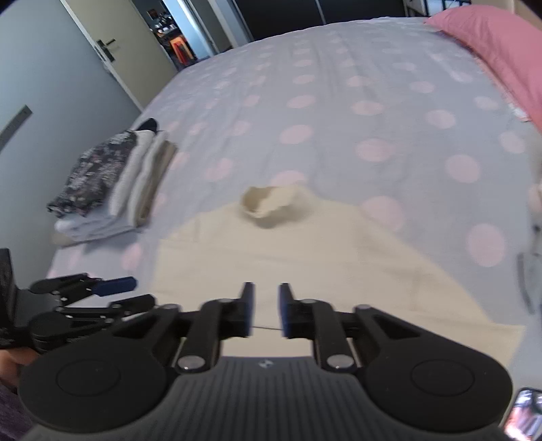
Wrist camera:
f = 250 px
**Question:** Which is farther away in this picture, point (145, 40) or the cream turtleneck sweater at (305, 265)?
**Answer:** Point (145, 40).

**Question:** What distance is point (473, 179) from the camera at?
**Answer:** 33cm.

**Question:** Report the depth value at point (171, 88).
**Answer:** 122cm.

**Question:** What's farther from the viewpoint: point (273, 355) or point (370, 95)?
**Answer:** Point (370, 95).

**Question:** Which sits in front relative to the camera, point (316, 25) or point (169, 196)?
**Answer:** Point (169, 196).

